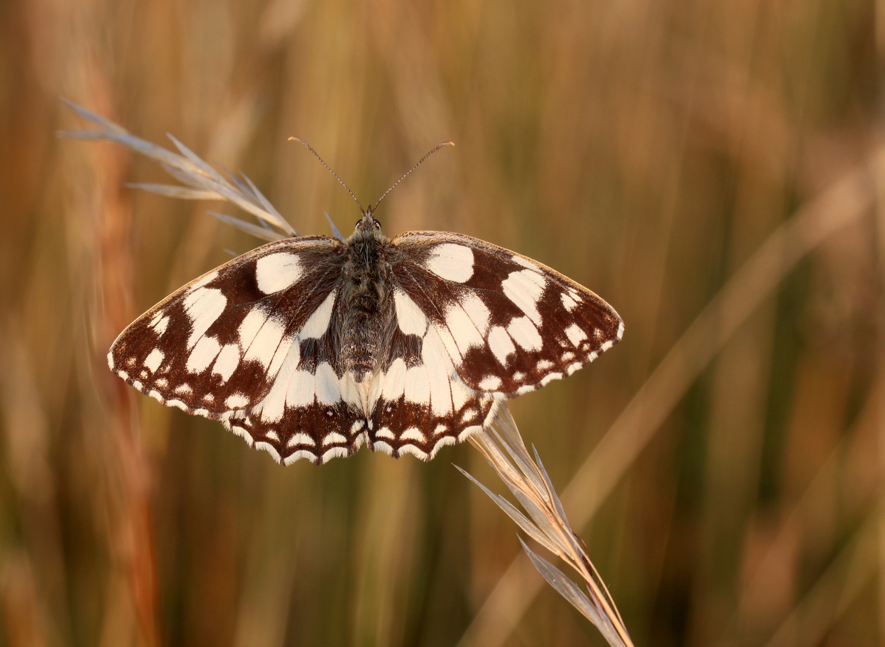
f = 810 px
The longest visible dimension of the marbled white butterfly at (363, 339) is 5.0 centimeters.
The image puts the marbled white butterfly at (363, 339) at a depth of 8.1 centimeters.
